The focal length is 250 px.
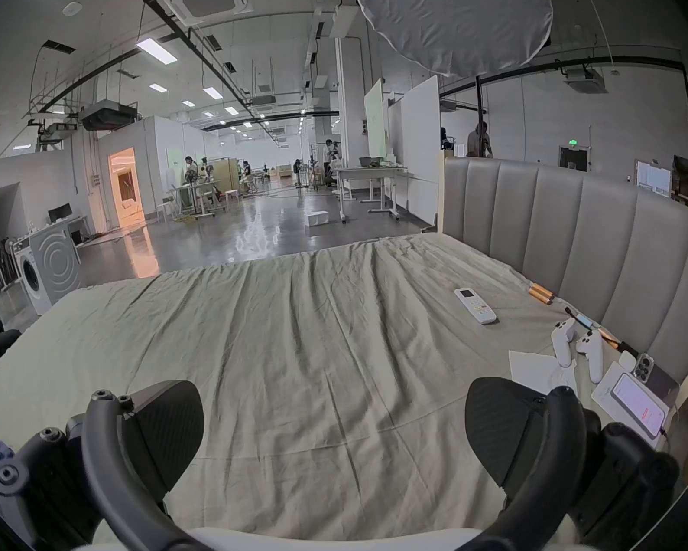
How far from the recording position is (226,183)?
5.88 metres

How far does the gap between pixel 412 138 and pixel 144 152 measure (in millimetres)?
6772

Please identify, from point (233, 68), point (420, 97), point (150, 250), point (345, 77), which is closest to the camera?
point (420, 97)

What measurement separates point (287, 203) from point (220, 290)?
15.593 feet

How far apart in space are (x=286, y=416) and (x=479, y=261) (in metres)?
0.75

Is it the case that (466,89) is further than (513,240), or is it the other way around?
(466,89)

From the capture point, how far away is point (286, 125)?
6.16m

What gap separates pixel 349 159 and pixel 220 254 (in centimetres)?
397.6

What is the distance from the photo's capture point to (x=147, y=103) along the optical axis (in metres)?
4.34

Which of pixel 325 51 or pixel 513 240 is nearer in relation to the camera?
pixel 513 240

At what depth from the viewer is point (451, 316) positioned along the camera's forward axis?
0.53 metres

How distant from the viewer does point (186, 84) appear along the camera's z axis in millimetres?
4610

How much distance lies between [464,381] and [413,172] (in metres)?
3.18

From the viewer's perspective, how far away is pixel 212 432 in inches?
11.52

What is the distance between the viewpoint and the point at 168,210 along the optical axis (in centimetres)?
513.5

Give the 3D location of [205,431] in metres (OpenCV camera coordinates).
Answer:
(-0.213, 0.245, 0.294)

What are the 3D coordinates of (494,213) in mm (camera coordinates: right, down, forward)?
(523, -209, 732)

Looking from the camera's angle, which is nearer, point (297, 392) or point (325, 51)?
point (297, 392)

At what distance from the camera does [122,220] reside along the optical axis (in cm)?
496.6

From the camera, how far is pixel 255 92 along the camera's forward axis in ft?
20.04

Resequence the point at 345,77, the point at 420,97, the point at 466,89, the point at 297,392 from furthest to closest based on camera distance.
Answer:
1. the point at 466,89
2. the point at 345,77
3. the point at 420,97
4. the point at 297,392

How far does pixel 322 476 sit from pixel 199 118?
8.82 m

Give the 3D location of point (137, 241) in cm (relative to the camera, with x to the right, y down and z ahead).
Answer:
(-417.9, -65.9, 378.8)
